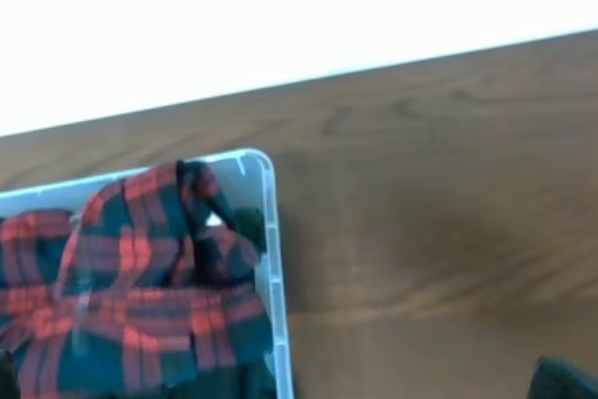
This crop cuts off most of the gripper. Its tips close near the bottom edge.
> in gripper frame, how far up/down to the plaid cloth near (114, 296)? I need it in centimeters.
down: 15.4
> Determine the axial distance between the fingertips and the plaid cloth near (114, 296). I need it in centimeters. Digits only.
25.5
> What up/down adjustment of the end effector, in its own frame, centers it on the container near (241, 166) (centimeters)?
down: 9.9
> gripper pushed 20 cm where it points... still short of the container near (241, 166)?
Yes.
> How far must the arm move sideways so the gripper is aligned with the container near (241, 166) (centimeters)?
left: 3.1
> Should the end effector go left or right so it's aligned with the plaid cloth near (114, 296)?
left
